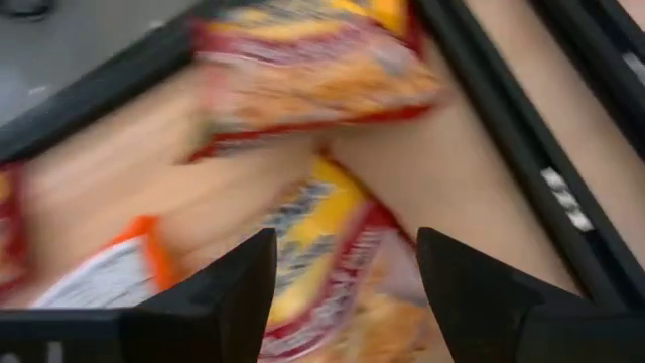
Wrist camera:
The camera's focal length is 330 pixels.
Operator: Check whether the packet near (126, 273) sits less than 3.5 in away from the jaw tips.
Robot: no
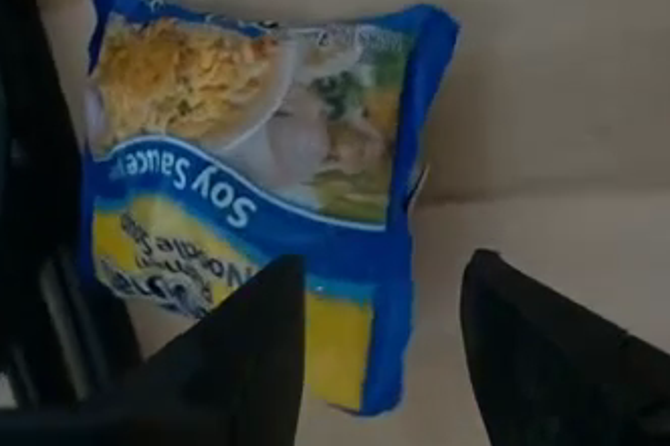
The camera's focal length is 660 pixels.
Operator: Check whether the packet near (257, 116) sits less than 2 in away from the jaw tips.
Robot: no
